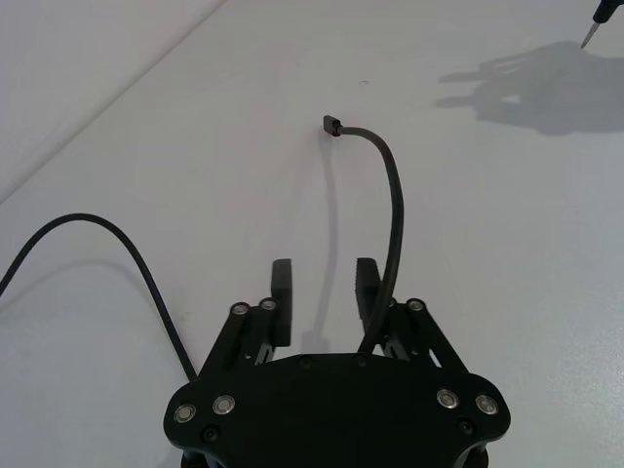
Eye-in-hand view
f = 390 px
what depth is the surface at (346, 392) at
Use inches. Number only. 4.0
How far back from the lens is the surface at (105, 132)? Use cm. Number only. 33.8
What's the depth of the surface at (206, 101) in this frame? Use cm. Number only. 34.1
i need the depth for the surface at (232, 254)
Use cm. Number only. 23.5
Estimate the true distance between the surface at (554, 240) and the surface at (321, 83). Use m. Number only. 0.221
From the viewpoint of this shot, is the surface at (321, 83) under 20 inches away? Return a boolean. True
